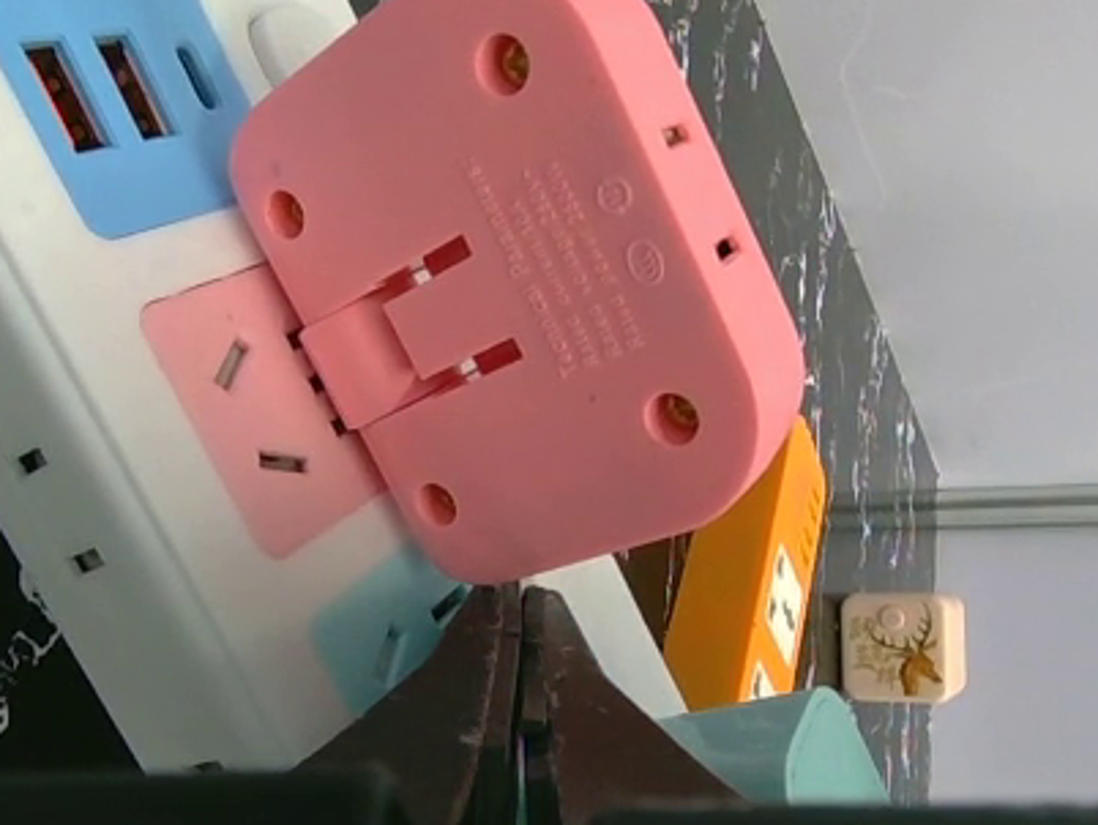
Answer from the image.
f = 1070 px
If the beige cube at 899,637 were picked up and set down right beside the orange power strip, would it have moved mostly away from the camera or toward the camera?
toward the camera

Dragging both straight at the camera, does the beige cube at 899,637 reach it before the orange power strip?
no

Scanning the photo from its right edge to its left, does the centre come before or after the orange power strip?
after

